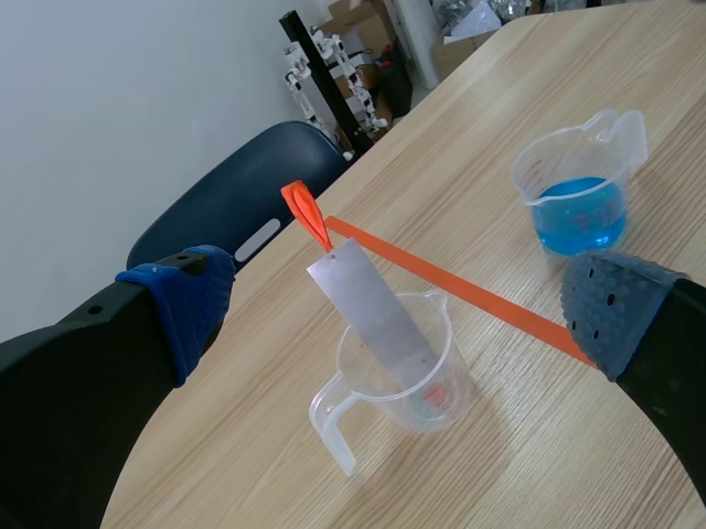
Q1. In terms of depth, which comes first from the camera: the spot at pixel x=483, y=269 or the spot at pixel x=95, y=246?
A1. The spot at pixel x=483, y=269.

Q2. which is nearer, the spot at pixel x=663, y=87 or the spot at pixel x=651, y=489
A2. The spot at pixel x=651, y=489.

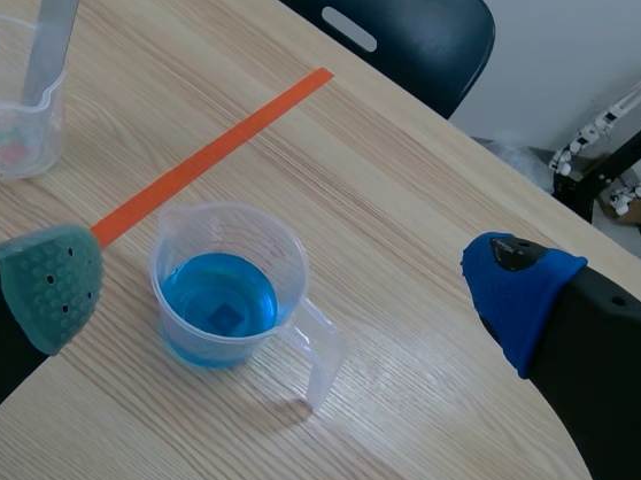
Q3. In terms of depth, which comes first from the camera: the spot at pixel x=560, y=88 or the spot at pixel x=577, y=389?
A3. The spot at pixel x=577, y=389.

Q4. which is nearer, the spot at pixel x=373, y=295 or the spot at pixel x=577, y=140
A4. The spot at pixel x=373, y=295.

